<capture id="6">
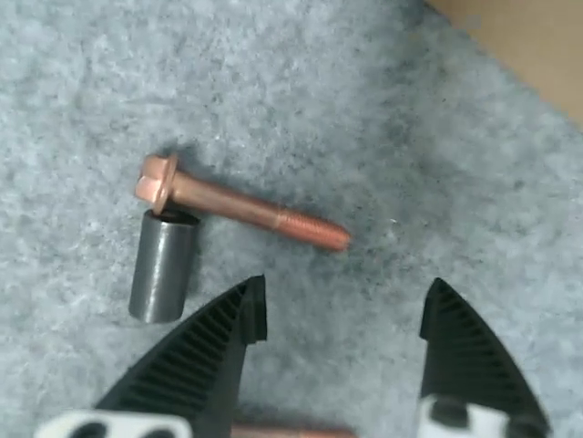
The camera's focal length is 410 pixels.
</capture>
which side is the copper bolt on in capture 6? Left
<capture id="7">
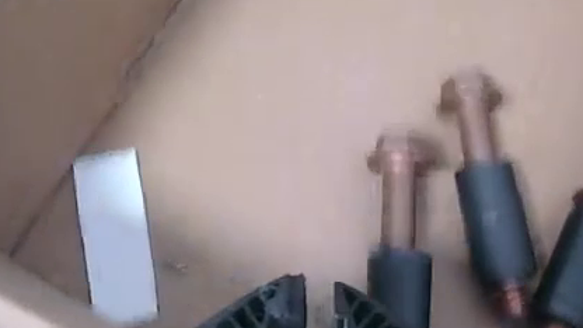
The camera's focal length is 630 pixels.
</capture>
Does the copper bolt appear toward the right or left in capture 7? Right
